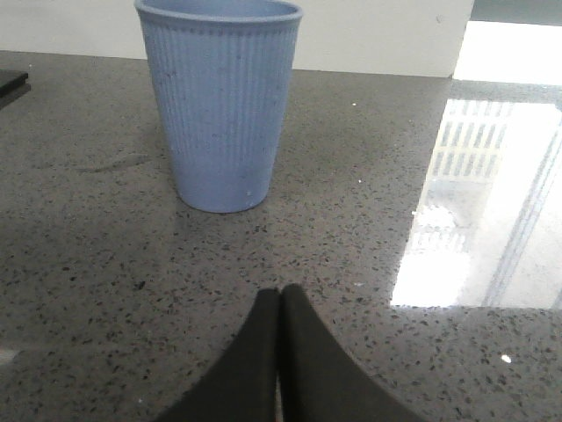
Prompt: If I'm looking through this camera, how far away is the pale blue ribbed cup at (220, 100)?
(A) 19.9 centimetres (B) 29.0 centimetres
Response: (A) 19.9 centimetres

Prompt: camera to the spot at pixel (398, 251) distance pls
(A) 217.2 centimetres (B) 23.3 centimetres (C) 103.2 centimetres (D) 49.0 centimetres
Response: (B) 23.3 centimetres

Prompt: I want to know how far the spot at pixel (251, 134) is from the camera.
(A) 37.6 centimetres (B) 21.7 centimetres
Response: (B) 21.7 centimetres

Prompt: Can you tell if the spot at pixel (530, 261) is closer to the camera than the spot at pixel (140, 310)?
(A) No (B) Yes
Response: (A) No

